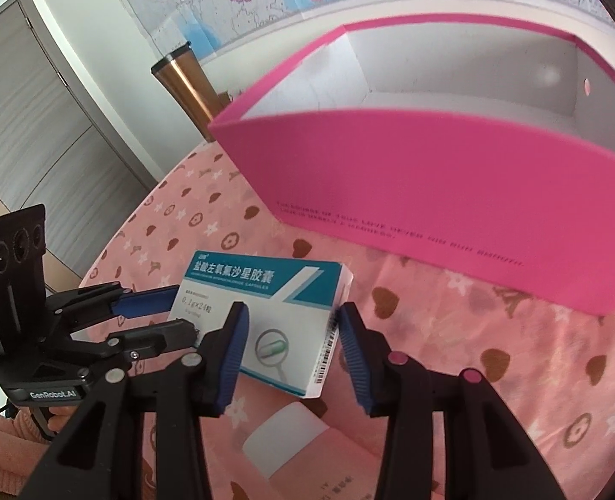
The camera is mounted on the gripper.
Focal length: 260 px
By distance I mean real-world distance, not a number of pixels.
the spot at (468, 235) ↔ the spot at (77, 230) distance	150.9 cm.
the spot at (468, 235) camera range	11.3 cm.
the spot at (128, 403) depth	5.4 cm.
depth at the spot at (398, 354)	8.0 cm.
d(the spot at (150, 309), the spot at (398, 354))	17.0 cm.
